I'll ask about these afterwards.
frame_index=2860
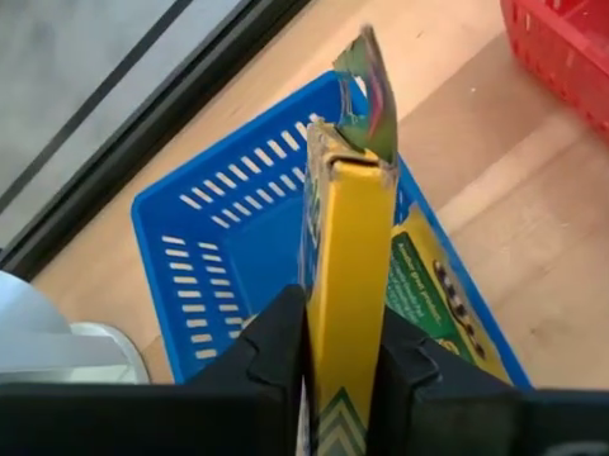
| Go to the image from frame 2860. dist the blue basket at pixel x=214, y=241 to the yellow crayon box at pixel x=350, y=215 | 6.5 in |
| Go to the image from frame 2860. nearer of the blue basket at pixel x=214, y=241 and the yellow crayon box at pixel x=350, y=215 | the yellow crayon box |
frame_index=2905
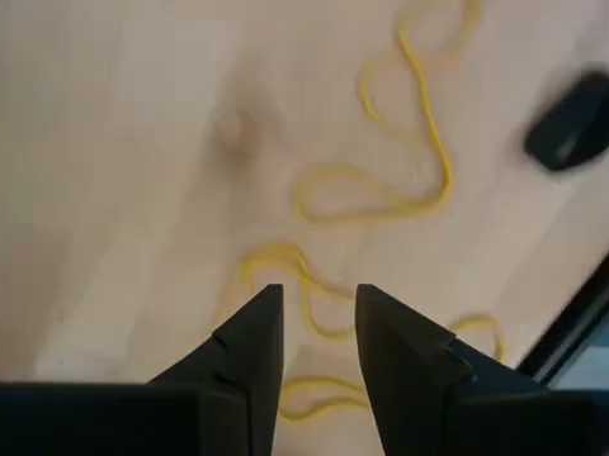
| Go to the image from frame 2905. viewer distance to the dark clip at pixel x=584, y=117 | 7.6 in |
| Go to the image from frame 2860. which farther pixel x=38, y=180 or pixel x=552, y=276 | pixel x=38, y=180 |
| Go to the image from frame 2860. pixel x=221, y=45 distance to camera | 9.4 in |
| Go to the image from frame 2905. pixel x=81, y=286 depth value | 8.3 in |
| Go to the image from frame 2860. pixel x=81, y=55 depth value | 65.3 in |
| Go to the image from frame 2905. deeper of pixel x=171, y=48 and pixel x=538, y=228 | pixel x=538, y=228 |
